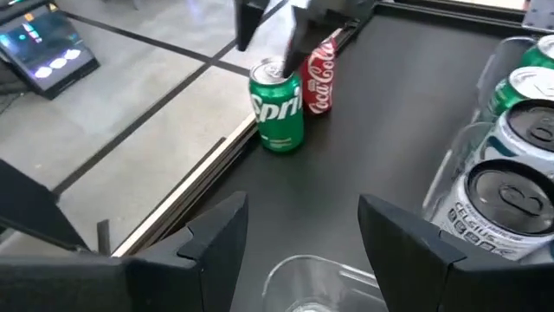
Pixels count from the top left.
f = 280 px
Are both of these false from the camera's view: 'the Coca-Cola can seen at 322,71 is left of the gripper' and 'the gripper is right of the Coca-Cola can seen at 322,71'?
Yes
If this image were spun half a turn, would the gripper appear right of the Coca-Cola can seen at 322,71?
Yes
